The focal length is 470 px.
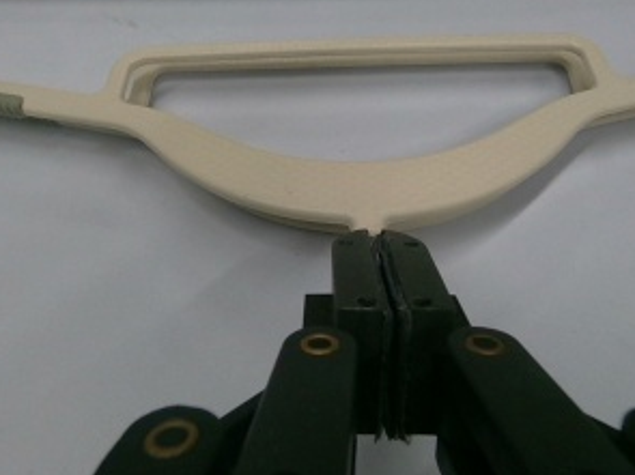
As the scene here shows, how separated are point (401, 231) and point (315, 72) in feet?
0.24

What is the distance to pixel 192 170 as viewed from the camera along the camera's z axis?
0.14m

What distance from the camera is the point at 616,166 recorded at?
143mm

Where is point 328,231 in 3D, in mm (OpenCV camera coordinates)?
(3, -2, 130)

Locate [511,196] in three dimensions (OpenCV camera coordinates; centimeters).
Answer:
(5.8, -1.2, 13.9)

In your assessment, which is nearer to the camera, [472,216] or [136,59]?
[472,216]

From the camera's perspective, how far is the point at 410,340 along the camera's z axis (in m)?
0.07

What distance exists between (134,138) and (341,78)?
7.2cm

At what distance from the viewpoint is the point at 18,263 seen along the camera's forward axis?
0.450 ft

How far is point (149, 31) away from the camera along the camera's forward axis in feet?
0.58

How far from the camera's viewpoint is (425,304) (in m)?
0.07

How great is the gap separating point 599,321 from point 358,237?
72 mm

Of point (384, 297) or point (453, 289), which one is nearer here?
point (384, 297)

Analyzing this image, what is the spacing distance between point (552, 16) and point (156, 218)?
6.25 inches

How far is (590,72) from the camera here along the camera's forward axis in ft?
0.50

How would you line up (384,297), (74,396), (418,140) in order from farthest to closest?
(418,140) > (74,396) > (384,297)

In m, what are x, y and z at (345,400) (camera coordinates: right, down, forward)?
(0.004, 0.020, 0.058)

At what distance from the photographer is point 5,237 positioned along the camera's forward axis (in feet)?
0.46

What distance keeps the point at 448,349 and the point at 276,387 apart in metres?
0.03

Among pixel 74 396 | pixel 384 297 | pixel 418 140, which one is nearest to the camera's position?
pixel 384 297

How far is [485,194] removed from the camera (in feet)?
0.41

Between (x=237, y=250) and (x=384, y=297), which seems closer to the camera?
(x=384, y=297)

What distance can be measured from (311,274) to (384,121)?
0.06 meters
